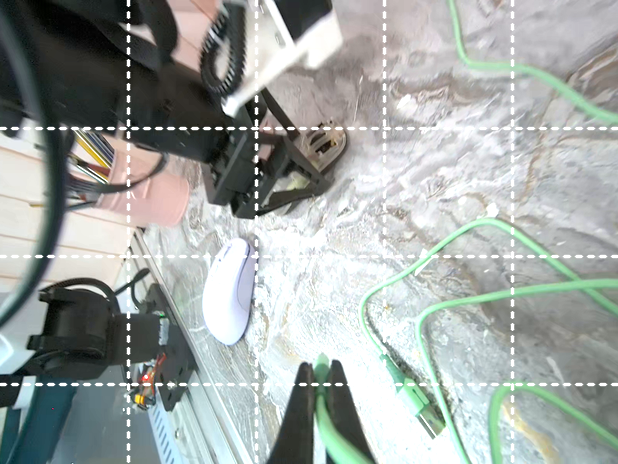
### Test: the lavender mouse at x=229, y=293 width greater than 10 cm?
No.

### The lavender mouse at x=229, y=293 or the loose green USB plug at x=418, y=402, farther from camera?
The lavender mouse, it's more distant.

